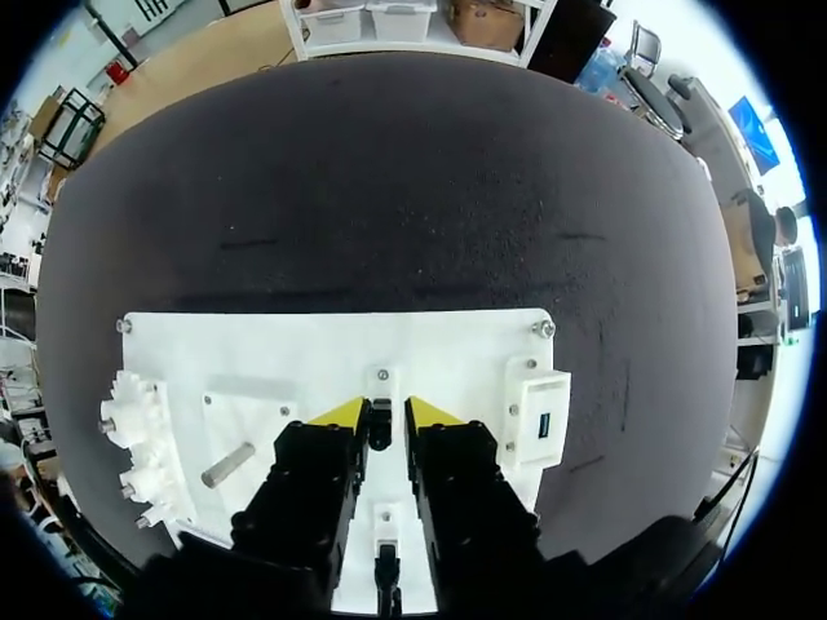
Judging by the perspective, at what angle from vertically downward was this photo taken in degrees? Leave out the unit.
6

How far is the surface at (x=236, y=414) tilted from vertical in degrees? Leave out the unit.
89

